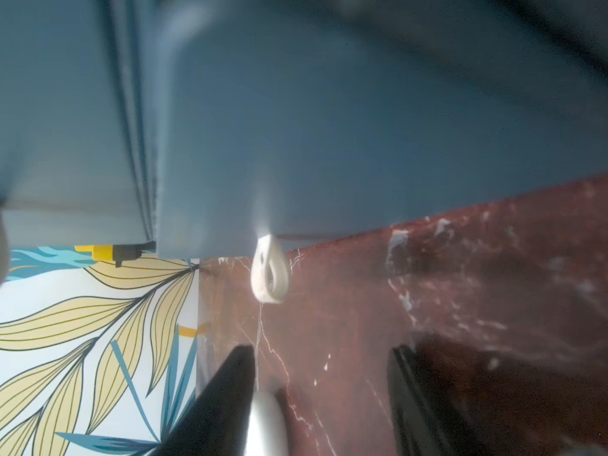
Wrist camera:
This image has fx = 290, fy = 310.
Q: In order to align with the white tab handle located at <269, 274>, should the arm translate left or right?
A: left
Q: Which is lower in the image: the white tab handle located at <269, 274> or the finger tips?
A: the finger tips
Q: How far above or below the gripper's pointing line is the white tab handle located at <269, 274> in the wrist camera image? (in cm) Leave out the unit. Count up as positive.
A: 2.2
